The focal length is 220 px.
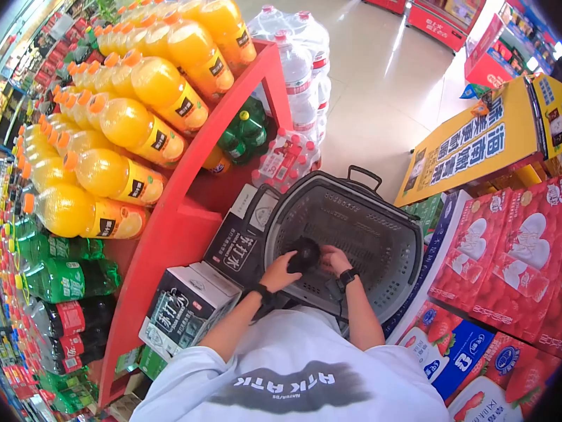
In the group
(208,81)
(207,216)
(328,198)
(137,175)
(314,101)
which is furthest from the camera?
(314,101)

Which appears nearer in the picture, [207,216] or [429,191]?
[207,216]

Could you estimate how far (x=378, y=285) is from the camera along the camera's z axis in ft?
2.46

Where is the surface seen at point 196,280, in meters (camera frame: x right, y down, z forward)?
(-0.258, 0.213, 0.601)

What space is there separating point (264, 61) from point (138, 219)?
0.48 metres

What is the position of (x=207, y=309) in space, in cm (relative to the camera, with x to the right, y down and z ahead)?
(-19.7, 27.1, 52.3)

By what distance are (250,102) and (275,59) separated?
9.84 inches

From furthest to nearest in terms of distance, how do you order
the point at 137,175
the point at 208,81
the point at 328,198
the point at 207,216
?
the point at 328,198, the point at 207,216, the point at 208,81, the point at 137,175

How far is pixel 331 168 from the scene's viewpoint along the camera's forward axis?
1.30m

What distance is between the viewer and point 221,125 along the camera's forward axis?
456mm

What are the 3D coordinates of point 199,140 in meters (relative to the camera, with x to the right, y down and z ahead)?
(-0.176, -0.153, 0.428)

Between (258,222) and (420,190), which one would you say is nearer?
(258,222)

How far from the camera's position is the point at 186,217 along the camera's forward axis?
0.54 metres

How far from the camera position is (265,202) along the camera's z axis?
0.76 metres

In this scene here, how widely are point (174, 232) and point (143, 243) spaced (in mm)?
109

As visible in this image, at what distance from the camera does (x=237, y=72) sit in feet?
1.46

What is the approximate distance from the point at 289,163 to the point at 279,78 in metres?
0.29

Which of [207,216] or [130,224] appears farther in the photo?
[207,216]

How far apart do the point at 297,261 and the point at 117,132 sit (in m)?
0.62

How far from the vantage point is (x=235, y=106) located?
1.505 ft

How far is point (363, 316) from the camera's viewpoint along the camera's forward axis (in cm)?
44.0

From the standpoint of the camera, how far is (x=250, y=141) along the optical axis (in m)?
0.75

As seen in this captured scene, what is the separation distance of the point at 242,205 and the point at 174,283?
361 millimetres
